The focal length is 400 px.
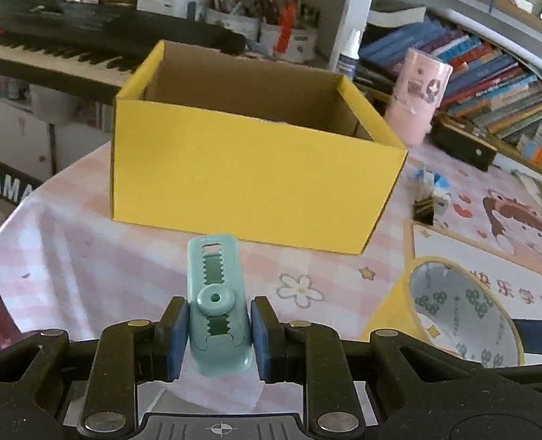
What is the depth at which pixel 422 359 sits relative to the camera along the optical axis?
0.084 metres

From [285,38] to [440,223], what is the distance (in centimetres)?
52.2

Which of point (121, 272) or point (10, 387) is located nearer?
point (10, 387)

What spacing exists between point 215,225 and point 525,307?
1.214 ft

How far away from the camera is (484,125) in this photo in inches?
32.20

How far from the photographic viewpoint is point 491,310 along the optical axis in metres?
0.204

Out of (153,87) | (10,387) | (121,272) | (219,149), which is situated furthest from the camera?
(153,87)

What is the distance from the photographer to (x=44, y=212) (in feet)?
1.121

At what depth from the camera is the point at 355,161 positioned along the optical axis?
324mm

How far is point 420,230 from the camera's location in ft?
1.525

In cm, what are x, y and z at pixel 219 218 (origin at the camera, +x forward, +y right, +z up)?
(34.9, -4.5, 0.1)

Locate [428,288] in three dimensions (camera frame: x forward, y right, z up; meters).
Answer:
(0.220, 0.094, -0.041)

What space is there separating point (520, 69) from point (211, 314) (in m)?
0.915

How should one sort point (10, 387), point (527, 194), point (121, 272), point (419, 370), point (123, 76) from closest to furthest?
point (10, 387) → point (419, 370) → point (121, 272) → point (123, 76) → point (527, 194)

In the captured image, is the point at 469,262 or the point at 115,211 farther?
the point at 469,262

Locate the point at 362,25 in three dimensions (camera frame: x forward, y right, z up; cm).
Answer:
(71.6, 19.3, 38.6)

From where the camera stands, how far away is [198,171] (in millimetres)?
317

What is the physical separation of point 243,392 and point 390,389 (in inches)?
13.45

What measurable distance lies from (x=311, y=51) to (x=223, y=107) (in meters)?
0.564

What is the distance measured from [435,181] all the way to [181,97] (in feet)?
1.233

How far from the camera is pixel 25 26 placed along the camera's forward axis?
73.0 centimetres

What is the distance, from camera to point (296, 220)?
1.172 feet

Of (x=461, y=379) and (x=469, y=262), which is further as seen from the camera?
(x=469, y=262)
